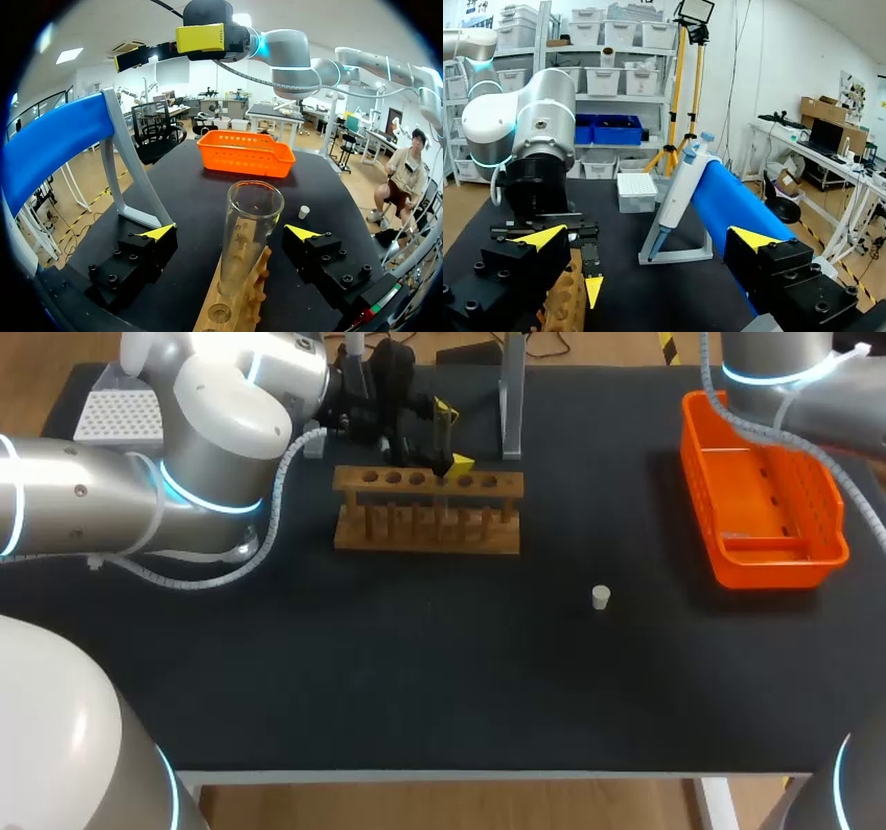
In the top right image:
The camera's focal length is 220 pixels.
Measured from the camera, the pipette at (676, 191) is 0.29 meters away.
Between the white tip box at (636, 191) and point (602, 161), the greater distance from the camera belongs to point (602, 161).
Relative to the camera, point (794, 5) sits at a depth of 2.18 meters.
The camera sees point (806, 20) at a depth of 2.30 meters.
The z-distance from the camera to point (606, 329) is 0.28 meters.
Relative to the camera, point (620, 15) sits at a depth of 1.88 meters.
